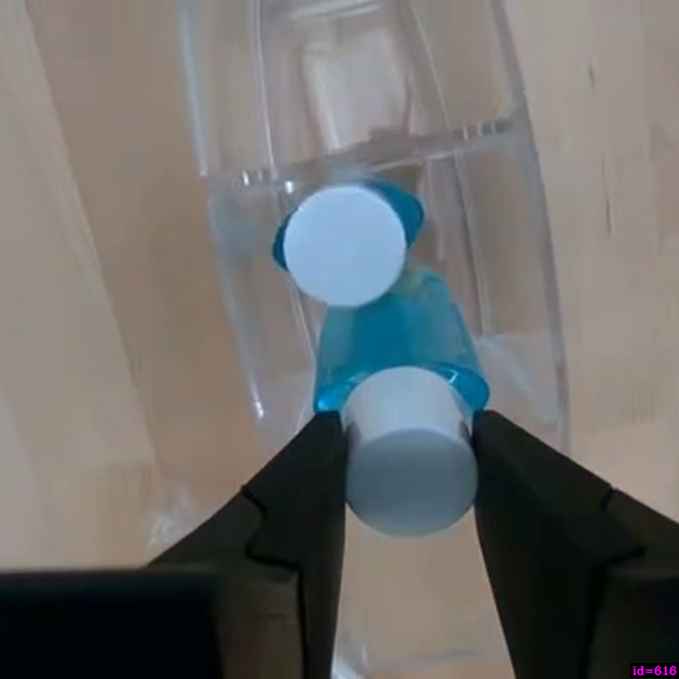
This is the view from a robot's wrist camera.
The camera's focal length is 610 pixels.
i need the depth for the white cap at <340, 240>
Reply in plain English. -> The depth of the white cap at <340, 240> is 11cm.
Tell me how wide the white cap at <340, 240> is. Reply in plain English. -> Edge to edge, the white cap at <340, 240> spans 2cm.
